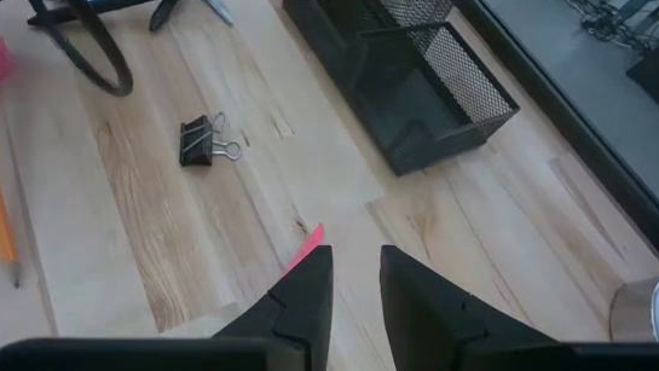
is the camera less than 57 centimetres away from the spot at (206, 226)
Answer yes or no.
Yes.
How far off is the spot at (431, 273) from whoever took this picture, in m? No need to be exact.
0.09 metres.
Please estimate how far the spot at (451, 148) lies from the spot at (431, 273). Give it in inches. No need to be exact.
10 inches.
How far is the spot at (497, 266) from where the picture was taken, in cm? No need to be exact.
30 centimetres.
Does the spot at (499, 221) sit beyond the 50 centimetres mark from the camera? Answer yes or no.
No.
